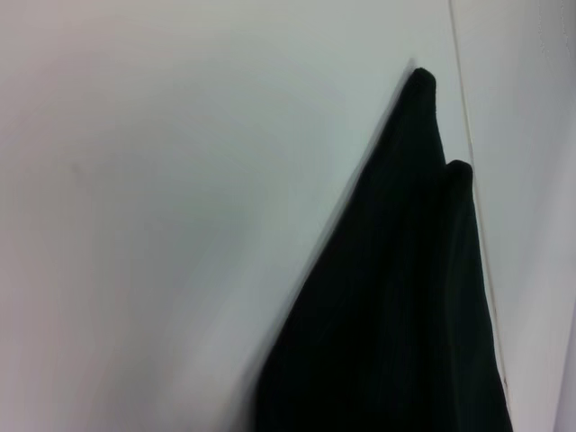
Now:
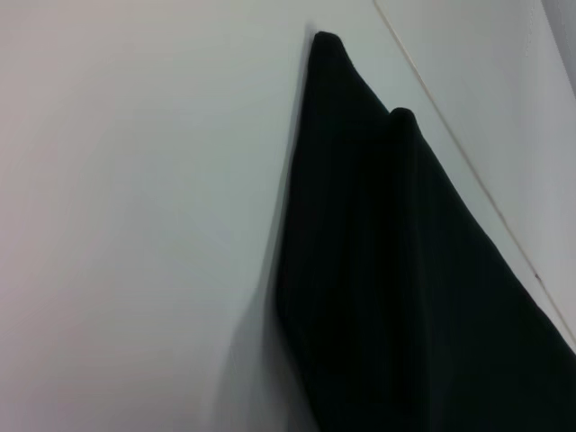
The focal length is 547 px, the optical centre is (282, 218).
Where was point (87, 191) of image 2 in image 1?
[195, 130]
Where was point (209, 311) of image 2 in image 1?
[250, 290]
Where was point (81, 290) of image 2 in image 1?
[160, 220]
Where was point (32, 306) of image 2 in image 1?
[118, 217]
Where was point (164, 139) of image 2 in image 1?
[267, 112]
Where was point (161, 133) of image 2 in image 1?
[267, 105]
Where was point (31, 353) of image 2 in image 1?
[101, 261]
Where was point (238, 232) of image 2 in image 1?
[296, 226]
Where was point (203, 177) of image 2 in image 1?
[286, 162]
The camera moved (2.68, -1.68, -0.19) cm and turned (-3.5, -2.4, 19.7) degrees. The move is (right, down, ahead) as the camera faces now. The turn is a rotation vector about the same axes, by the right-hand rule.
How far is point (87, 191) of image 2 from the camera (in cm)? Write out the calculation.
In image 1: (195, 130)
Lens distortion: small
Corrected for the turn = (195, 130) rotated by (3.5, 2.4, -19.7) degrees = (187, 128)
Parallax in x = 187 − 87 = 100 px
Pixels from centre = 187 − 282 = -95 px
Depth = (focal length × move right − pixels from centre × move ahead) ÷ parallax = (547 × 2.68 − (-95) × (-0.19)) ÷ 100 = (1465.96 − 18.05) ÷ 100 = 1447.91 ÷ 100 = 14.5 cm
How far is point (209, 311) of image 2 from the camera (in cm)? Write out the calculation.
In image 1: (250, 290)
Lens distortion: small
Corrected for the turn = (250, 290) rotated by (3.5, 2.4, -19.7) degrees = (293, 259)
Parallax in x = 293 − 209 = 84 px
Pixels from centre = 293 − 282 = 11 px
Depth = (focal length × move right − pixels from centre × move ahead) ÷ parallax = (547 × 2.68 − 11 × (-0.19)) ÷ 84 = (1465.96 − (-2.09)) ÷ 84 = 1468.05 ÷ 84 = 17.5 cm
